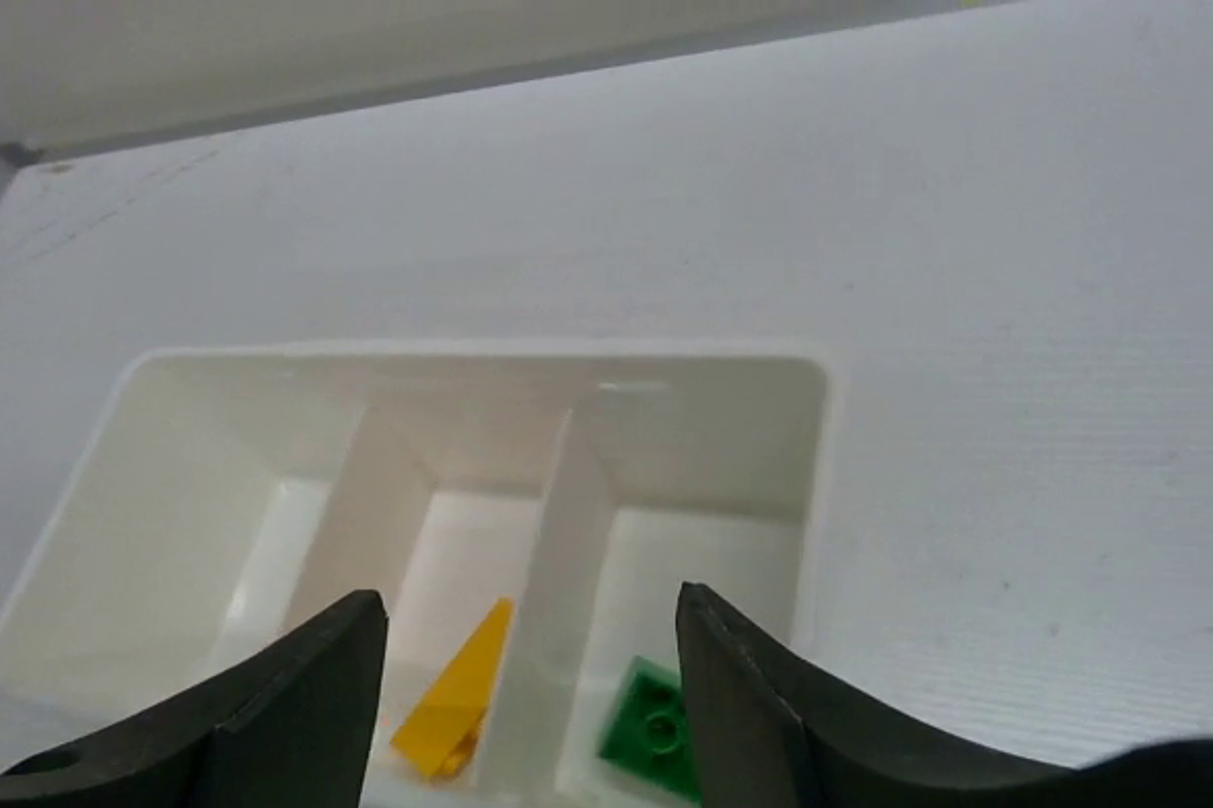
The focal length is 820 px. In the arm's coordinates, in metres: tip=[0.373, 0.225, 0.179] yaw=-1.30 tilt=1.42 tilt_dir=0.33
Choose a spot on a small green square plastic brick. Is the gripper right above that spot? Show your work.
Small green square plastic brick: at (647, 743)
Spot straight below the gripper: (703, 777)
Error right in the picture ≈ -0.010 m
Error up in the picture ≈ 0.005 m
Picture right, in the arm's axes = (cos(yaw), sin(yaw)) = (cos(-1.30), sin(-1.30)) = (0.267, -0.964)
Picture up, in the arm's axes = (-sin(yaw), cos(yaw)) = (0.964, 0.267)
Move = error right × picture right + error up × picture up = -0.010 × (0.267, -0.964) + 0.005 × (0.964, 0.267) = (0.002, 0.011) m
Target = tip + move = (0.373, 0.225) + (0.002, 0.011) = (0.375, 0.236) m
Length of the move = √(0.002² + 0.011²) = 0.011 m
Lined up (within 0.02 m)? 0.011 < 0.02, so yes
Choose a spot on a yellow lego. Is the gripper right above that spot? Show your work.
Yellow lego: at (437, 736)
Spot straight below the gripper: (703, 777)
Error right in the picture ≈ -0.080 m
Error up in the picture ≈ 0.013 m
Picture right, in the arm's axes = (cos(yaw), sin(yaw)) = (cos(-1.30), sin(-1.30)) = (0.267, -0.964)
Picture up, in the arm's axes = (-sin(yaw), cos(yaw)) = (0.964, 0.267)
Move = error right × picture right + error up × picture up = -0.080 × (0.267, -0.964) + 0.013 × (0.964, 0.267) = (-0.009, 0.081) m
Target = tip + move = (0.373, 0.225) + (-0.009, 0.081) = (0.364, 0.306) m
Length of the move = √((-0.009)² + 0.081²) = 0.081 m
Lined up (within 0.02 m)? 0.081 ≥ 0.02, so no
